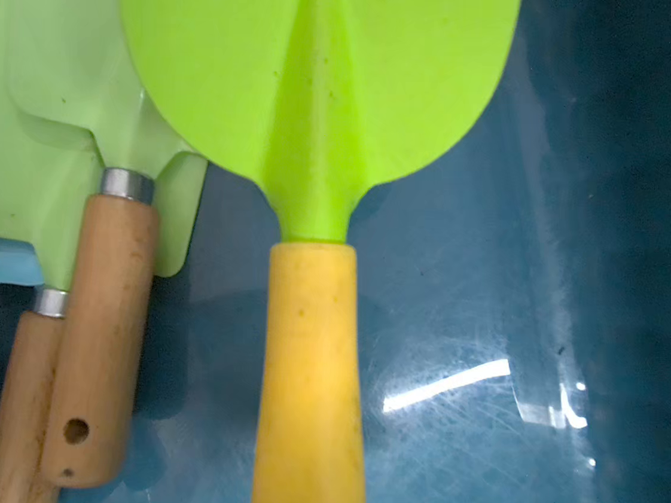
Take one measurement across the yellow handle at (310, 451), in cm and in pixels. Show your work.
True size ≈ 2.0 cm
Opposite edges: (255, 451), (362, 451)
Apparent size = 362 - 255 = 107 px
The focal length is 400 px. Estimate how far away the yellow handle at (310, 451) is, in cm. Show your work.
Depth = focal length × true size / apparent size = 400 × 2.0 / 107 = 7.5 cm
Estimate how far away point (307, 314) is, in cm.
7.2
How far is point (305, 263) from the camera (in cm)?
7.3
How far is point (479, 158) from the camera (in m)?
0.126
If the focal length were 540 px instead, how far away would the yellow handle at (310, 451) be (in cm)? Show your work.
Depth = focal length × true size / apparent size = 540 × 2.0 / 107 = 10.1 cm
